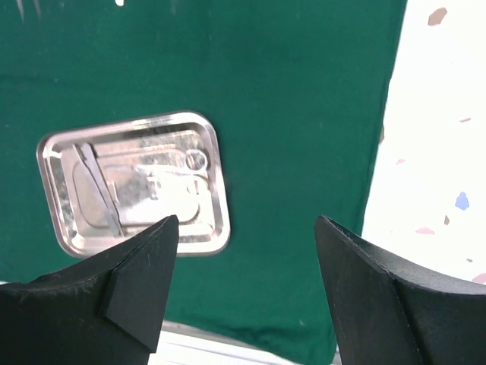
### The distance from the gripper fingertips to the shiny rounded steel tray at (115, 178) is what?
Something like 275 millimeters.

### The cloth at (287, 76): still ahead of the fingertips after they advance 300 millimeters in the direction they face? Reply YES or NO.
NO.

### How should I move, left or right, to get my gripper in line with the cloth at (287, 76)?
From what I can see, right.

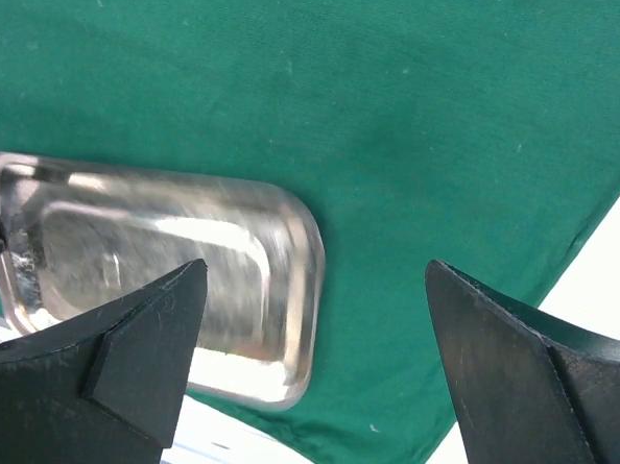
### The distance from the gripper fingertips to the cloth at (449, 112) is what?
Something like 121 millimeters.

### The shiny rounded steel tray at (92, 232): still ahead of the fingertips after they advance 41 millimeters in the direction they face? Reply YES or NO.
YES.

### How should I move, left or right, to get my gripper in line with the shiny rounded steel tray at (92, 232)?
From what I can see, left.

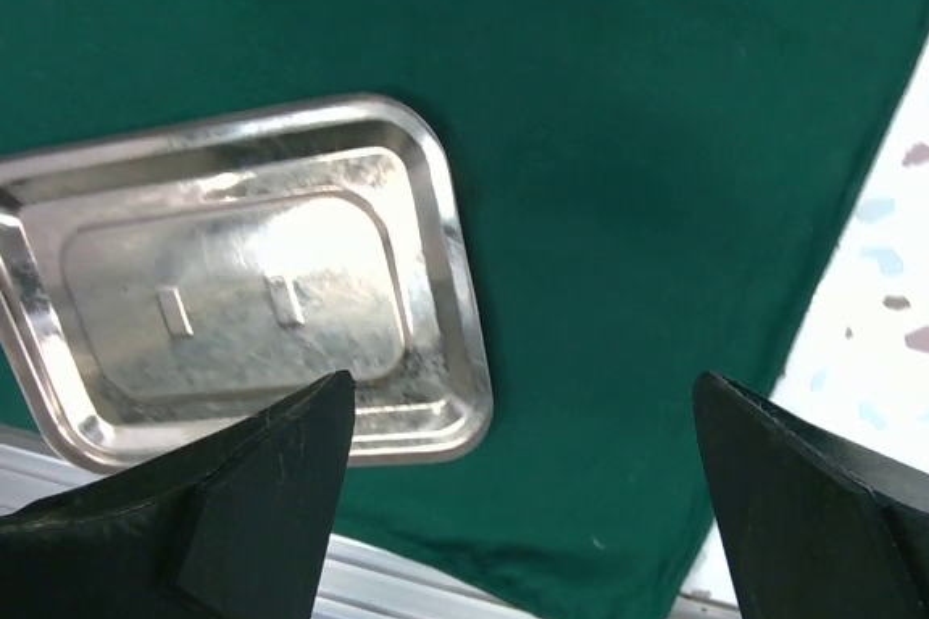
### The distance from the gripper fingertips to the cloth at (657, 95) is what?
Something like 142 millimeters.

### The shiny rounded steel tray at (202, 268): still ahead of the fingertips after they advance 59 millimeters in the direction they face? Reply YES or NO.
YES.

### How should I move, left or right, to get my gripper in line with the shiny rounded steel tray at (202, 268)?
From what I can see, left.

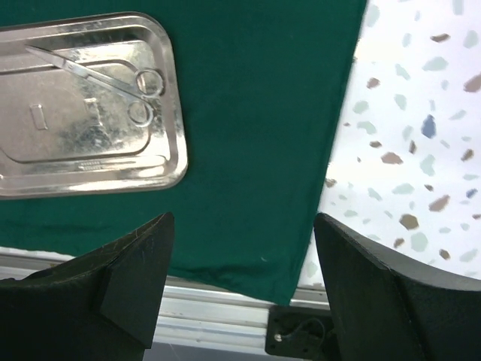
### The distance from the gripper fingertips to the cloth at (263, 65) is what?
Something like 178 millimeters.

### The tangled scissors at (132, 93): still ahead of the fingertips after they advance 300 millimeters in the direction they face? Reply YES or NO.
NO.

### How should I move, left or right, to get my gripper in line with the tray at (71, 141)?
From what I can see, left.

